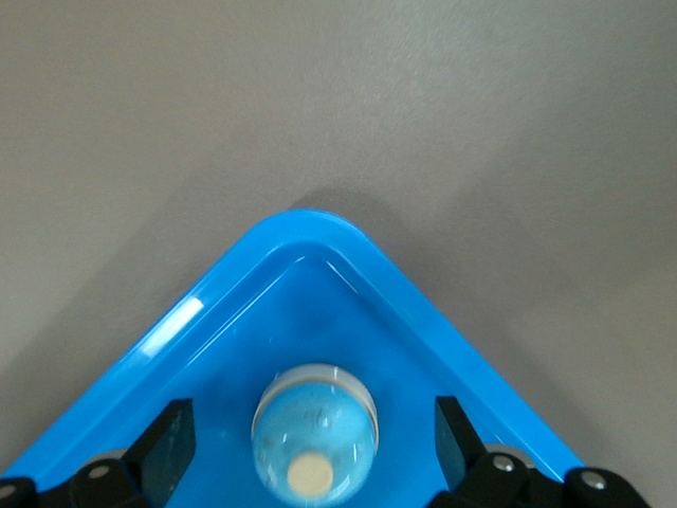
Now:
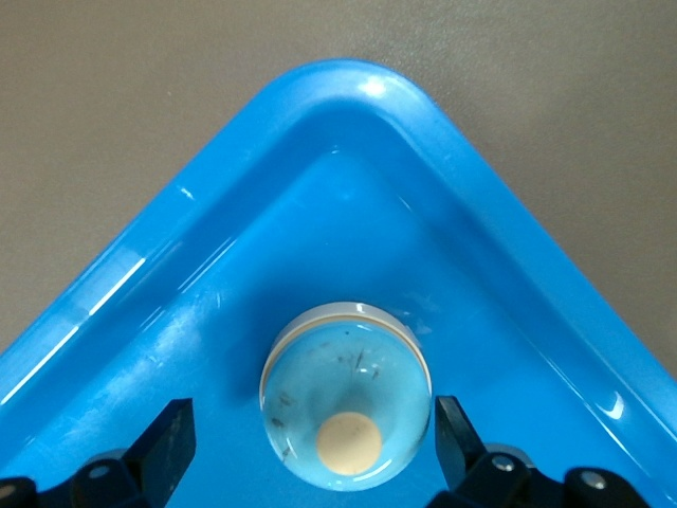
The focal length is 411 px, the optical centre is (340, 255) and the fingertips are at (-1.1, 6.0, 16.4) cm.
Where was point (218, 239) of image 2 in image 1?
[225, 318]
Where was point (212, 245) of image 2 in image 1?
[221, 321]
